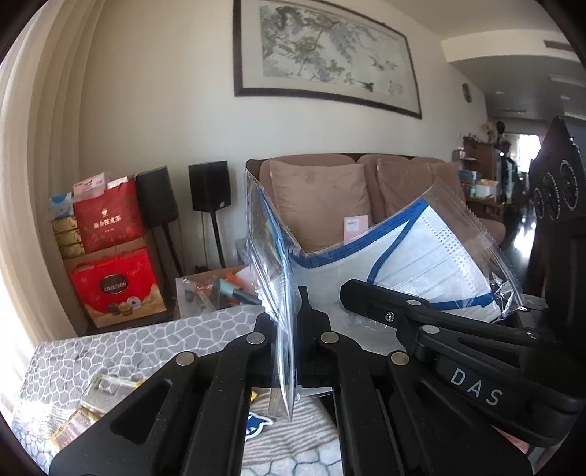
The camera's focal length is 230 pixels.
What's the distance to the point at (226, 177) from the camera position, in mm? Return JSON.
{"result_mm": 1019}
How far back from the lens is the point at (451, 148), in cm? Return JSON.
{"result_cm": 203.0}
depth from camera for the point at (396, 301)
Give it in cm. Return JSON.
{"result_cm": 10.4}
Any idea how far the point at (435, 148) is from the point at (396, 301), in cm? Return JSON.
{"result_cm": 246.1}
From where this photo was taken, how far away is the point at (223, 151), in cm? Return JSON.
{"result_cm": 113.3}
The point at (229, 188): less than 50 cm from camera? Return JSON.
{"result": false}
